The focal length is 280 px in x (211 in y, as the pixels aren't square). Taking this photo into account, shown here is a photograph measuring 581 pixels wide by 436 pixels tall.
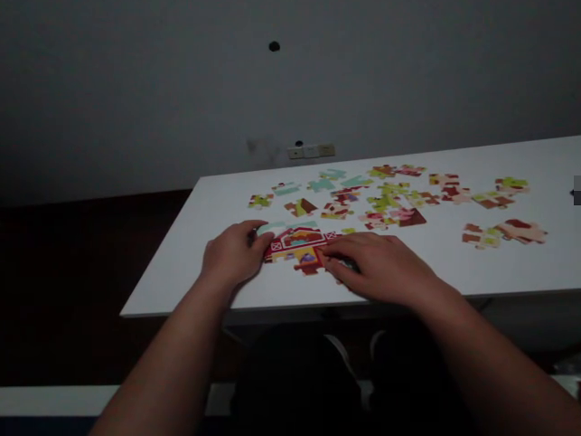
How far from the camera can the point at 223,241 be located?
0.408 meters

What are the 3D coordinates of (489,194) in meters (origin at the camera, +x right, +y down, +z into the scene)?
(0.346, -0.053, 0.467)

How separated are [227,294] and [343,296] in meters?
0.151

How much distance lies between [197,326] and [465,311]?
0.969 ft

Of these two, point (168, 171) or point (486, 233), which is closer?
point (486, 233)

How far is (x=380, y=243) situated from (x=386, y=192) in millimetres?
203

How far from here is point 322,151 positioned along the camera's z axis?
1.498 meters

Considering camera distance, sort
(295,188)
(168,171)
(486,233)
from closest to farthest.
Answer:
1. (486,233)
2. (295,188)
3. (168,171)

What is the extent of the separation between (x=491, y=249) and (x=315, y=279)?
25.3 cm

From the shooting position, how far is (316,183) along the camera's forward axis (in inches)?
23.36

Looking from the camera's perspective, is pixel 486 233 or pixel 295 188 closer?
pixel 486 233

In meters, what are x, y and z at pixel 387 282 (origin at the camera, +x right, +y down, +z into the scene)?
(0.112, 0.098, 0.312)

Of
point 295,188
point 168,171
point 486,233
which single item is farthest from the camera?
point 168,171

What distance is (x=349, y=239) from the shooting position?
38.0cm

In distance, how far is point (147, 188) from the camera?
1.747m

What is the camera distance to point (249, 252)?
1.337ft

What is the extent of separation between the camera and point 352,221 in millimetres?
473

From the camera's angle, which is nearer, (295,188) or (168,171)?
(295,188)

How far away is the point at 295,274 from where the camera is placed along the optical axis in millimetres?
402

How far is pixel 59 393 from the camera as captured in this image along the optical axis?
1.930ft

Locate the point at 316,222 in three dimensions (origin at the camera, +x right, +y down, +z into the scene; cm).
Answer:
(4.6, 1.0, 48.7)

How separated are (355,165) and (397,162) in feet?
0.301

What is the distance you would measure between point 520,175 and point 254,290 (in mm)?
541
